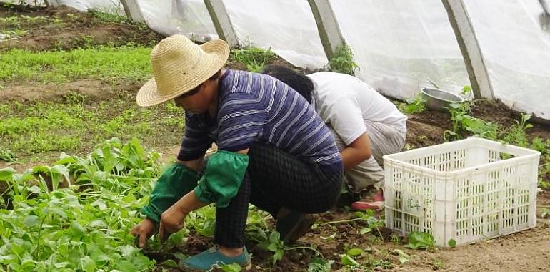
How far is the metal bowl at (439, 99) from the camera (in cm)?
607.8
